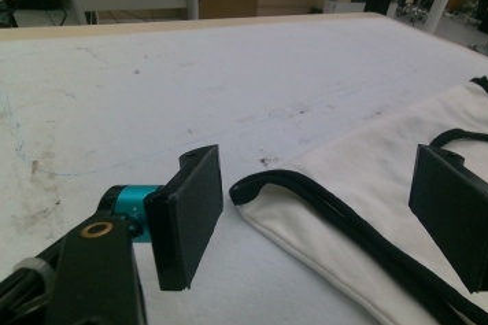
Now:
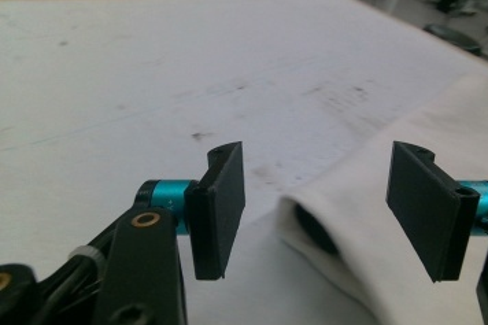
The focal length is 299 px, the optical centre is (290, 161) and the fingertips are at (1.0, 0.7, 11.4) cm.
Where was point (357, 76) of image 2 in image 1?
[416, 98]
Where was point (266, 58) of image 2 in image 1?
[324, 82]
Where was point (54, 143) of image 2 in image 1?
[130, 166]
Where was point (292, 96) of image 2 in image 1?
[354, 120]
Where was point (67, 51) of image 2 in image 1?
[140, 78]
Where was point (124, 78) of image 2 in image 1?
[191, 103]
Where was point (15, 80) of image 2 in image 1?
[97, 106]
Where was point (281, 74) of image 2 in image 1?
[340, 98]
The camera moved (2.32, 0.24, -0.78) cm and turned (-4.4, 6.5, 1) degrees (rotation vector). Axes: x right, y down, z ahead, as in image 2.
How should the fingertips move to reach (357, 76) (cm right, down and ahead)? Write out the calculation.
In image 1: (416, 98)
Lens distortion: small, but the shift is too small to rely on once the turn is undone
Estimated depth: about 33.5 cm
Right of the camera: about 7.5 cm
Down from the camera: about -9.7 cm
From the fingertips = (right, down, depth) - fingertips = (7.5, -9.7, 33.5) - (1.0, 0.7, 11.4) = (6.5, -10.4, 22.1) cm
Between the fingers? no
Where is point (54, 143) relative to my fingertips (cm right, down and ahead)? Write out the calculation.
In image 1: (130, 166)
Lens distortion: small, but the shift is too small to rely on once the turn is undone
Estimated depth: about 16.9 cm
Right of the camera: about -13.6 cm
Down from the camera: about -1.1 cm
From the fingertips = (right, down, depth) - fingertips = (-13.6, -1.1, 16.9) - (1.0, 0.7, 11.4) = (-14.6, -1.8, 5.5) cm
Between the fingers? no
